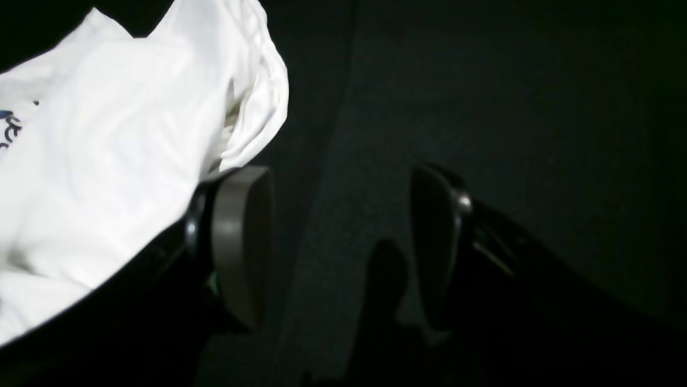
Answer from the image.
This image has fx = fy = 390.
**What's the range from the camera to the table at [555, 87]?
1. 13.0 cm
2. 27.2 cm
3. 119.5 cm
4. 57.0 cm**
2

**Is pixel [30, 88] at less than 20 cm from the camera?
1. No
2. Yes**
1

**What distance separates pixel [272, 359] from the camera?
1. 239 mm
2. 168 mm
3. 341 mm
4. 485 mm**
1

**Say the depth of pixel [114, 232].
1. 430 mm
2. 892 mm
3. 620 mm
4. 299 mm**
4

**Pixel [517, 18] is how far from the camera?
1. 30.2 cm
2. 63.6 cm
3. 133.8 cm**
1

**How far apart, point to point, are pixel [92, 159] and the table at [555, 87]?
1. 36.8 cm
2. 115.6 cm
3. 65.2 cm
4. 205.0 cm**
1

